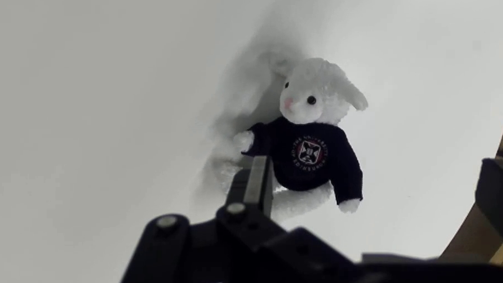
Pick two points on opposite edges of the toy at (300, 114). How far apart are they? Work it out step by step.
Physical size: about 22.5 cm
Endpoints: (296, 204), (304, 59)
Size in pixels = sqrt((304 - 296)^2 + (204 - 59)^2) = 145 px
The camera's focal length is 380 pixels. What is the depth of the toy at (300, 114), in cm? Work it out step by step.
Distance = focal length * physical size / size in pixels = 380 * 22.5 / 145 = 59.0 cm
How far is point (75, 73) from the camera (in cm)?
49.1
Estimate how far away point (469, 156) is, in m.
0.891
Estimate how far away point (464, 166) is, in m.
0.896
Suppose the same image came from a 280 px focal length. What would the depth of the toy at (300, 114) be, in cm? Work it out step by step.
Distance = focal length * physical size / size in pixels = 280 * 22.5 / 145 = 43.4 cm
